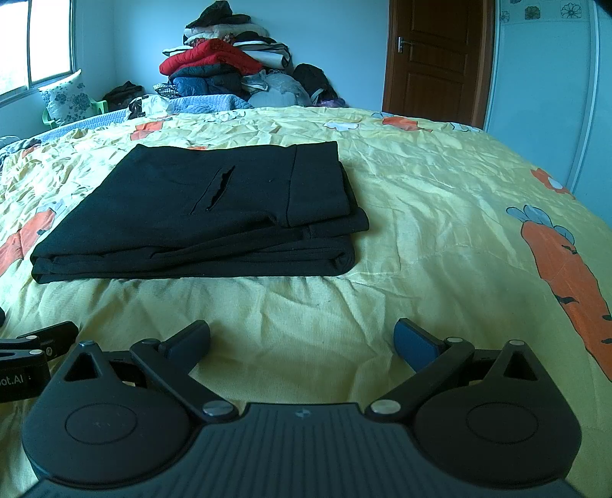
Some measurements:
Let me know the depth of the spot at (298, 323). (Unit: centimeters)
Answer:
Roughly 15.1 centimeters
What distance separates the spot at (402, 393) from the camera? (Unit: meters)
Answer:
Roughly 0.062 meters
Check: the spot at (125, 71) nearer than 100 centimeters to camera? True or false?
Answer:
False
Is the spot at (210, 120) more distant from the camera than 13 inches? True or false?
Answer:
True
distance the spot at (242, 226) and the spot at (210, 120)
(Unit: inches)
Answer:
Roughly 20.2 inches
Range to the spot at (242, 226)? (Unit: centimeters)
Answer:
Roughly 17.7 centimeters
